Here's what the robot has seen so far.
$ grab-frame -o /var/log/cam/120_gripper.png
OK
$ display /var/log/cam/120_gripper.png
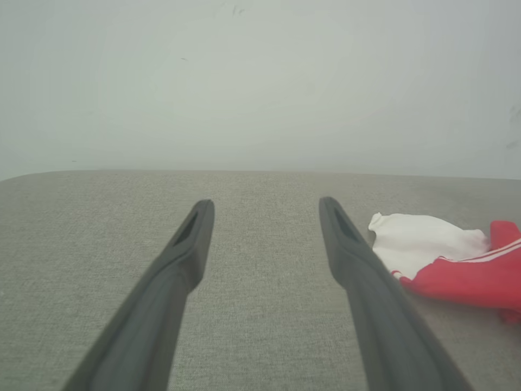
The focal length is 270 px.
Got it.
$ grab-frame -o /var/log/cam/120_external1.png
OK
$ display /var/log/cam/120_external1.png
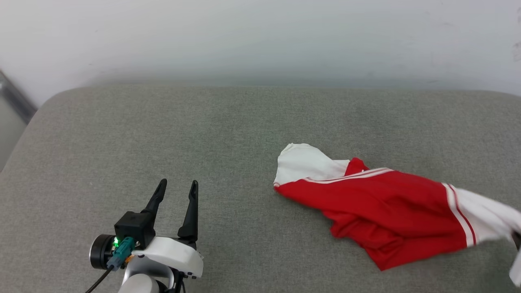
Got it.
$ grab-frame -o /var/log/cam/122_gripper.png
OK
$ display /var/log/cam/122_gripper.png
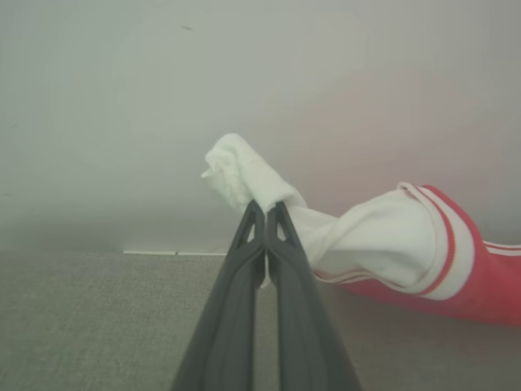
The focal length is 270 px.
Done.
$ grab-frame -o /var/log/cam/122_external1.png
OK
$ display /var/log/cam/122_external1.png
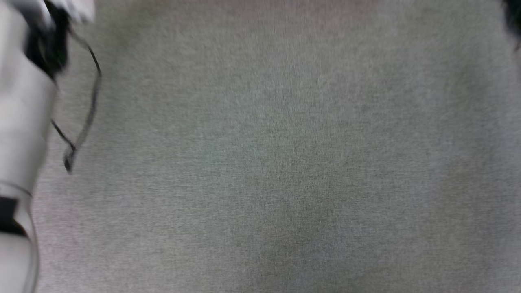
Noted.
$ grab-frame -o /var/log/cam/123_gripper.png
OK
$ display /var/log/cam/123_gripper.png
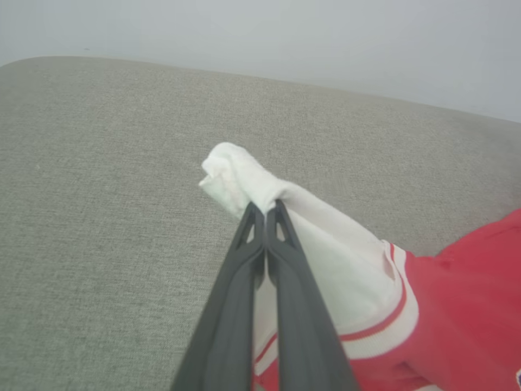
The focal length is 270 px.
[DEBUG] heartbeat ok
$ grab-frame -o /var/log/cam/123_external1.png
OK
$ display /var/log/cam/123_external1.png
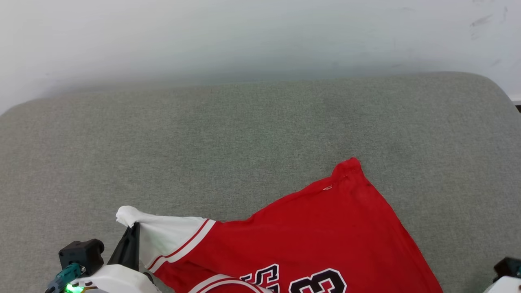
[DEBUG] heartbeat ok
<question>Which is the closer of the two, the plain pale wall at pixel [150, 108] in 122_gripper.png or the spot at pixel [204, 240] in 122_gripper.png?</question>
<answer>the plain pale wall at pixel [150, 108] in 122_gripper.png</answer>
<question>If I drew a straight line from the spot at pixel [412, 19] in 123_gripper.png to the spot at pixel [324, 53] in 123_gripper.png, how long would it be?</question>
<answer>approx. 19.0 centimeters</answer>
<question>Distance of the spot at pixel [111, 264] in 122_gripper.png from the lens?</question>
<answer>approx. 24.3 centimeters</answer>
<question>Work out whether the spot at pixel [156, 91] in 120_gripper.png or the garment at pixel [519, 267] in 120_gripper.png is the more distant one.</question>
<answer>the spot at pixel [156, 91] in 120_gripper.png</answer>
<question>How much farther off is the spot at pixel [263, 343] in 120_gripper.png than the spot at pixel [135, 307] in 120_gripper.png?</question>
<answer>approx. 14.0 centimeters</answer>
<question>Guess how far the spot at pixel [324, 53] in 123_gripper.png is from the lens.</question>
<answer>approx. 56.0 centimeters</answer>
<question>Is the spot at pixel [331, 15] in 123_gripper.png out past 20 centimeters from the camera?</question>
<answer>yes</answer>
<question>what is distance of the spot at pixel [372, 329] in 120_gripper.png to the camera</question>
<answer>approx. 5.9 centimeters</answer>
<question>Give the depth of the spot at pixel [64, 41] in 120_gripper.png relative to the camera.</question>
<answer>approx. 51.1 centimeters</answer>
